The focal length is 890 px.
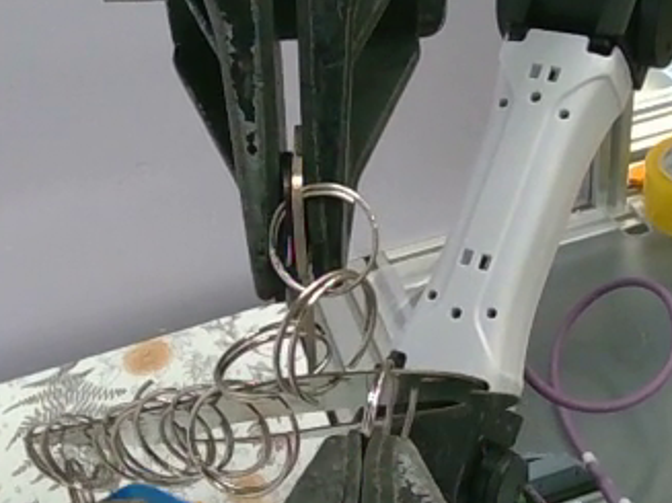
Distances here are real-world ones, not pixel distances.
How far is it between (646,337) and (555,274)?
0.102m

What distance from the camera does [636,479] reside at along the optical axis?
0.553 m

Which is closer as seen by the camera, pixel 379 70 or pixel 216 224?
pixel 379 70

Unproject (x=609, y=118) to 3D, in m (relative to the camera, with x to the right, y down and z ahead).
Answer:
(0.142, -0.069, 0.460)

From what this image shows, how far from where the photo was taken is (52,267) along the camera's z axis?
2.346 ft

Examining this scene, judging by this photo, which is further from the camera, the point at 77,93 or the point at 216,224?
the point at 216,224

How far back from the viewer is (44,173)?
2.207 feet

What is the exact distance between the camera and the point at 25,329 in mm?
738

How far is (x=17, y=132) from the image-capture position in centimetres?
65.0

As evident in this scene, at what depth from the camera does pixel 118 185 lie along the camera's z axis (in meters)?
0.693

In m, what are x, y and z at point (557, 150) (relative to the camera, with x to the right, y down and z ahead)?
(0.112, -0.050, 0.446)

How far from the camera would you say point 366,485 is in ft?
0.374

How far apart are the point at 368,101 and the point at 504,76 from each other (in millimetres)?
303

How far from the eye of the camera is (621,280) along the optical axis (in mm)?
682

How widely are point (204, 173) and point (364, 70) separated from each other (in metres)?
0.531

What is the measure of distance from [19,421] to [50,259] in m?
0.129

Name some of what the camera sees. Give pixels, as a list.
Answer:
- keyring [206,432]

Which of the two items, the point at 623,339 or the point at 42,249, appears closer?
the point at 623,339
